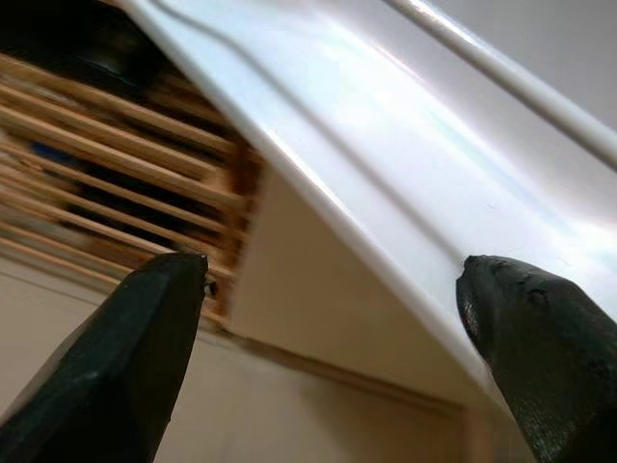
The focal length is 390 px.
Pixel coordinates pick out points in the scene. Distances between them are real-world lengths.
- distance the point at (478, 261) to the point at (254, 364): 83.7 centimeters
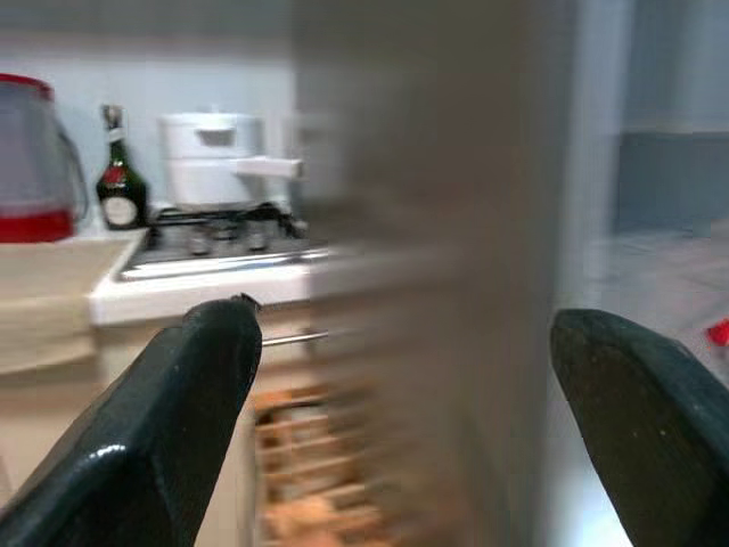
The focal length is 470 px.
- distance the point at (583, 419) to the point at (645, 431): 2.1 centimeters
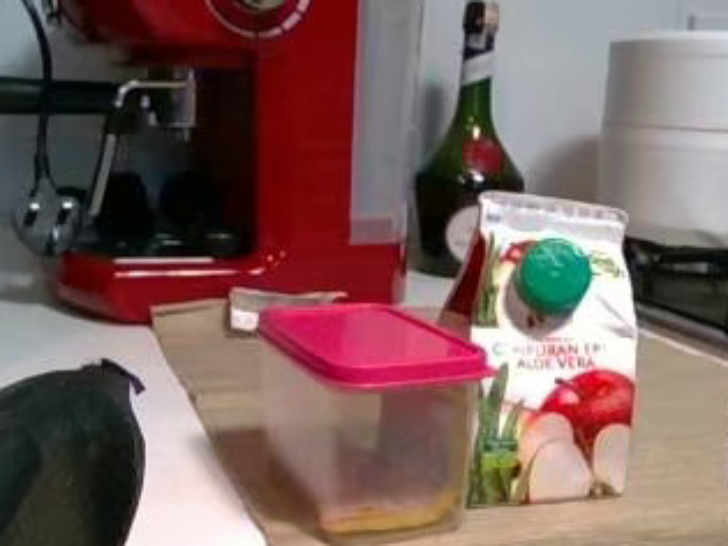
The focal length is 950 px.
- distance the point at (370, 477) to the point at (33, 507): 26.4 centimeters
